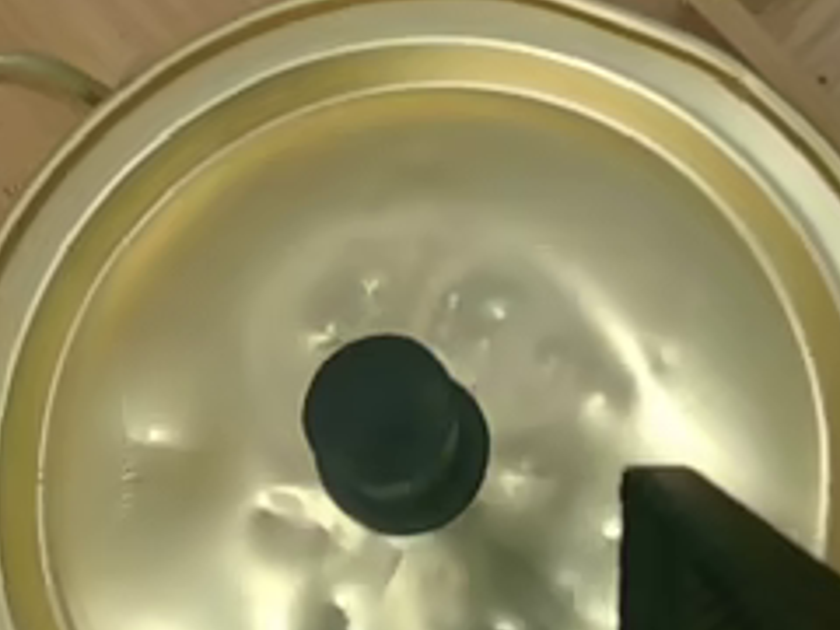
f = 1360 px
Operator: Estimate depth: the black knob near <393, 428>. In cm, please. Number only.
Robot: 20
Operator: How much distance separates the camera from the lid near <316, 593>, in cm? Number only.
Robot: 22
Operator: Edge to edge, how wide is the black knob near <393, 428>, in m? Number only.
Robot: 0.03
